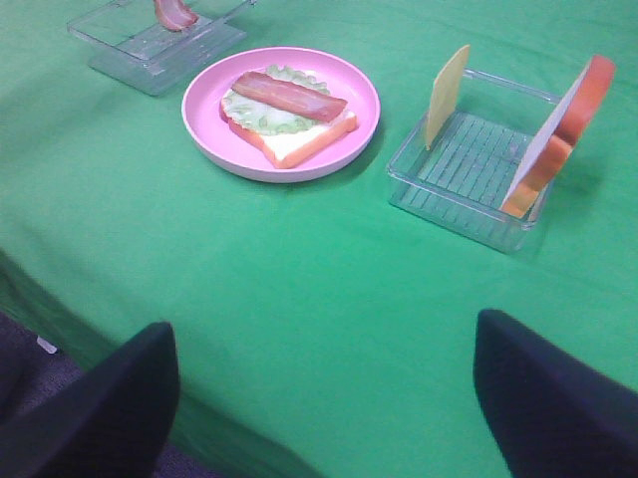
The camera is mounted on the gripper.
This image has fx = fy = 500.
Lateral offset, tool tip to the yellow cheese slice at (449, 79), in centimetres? From here, 14.0cm to the right.
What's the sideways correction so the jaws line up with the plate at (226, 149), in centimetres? Looks like 8.5cm to the left.
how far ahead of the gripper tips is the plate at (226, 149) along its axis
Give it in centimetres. That'd be 39.9cm.
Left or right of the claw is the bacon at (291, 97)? The bacon at (291, 97)? left.
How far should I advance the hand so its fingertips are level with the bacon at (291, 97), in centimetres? That'd be 43.0cm.
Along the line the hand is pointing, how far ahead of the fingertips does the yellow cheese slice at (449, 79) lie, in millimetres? 418mm ahead.
